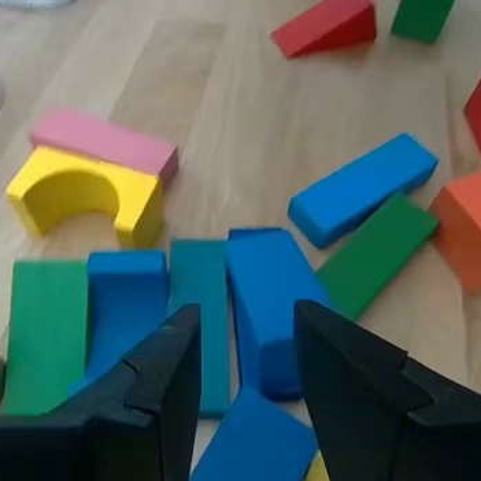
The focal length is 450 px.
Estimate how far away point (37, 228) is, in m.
0.20
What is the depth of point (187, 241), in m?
0.19
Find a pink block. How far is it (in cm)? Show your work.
Location: (103, 140)
Edges: (37, 122), (176, 162)
Apparent size = sqrt((176 - 37)**2 + (162 - 122)**2) = 145 px
True size ~ 7.5 cm
Distance = focal length * true size / apparent size = 450 * 7.5 / 145 = 23.3 cm
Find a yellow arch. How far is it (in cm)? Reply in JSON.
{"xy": [87, 195], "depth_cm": 20.3}
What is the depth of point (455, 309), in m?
0.19
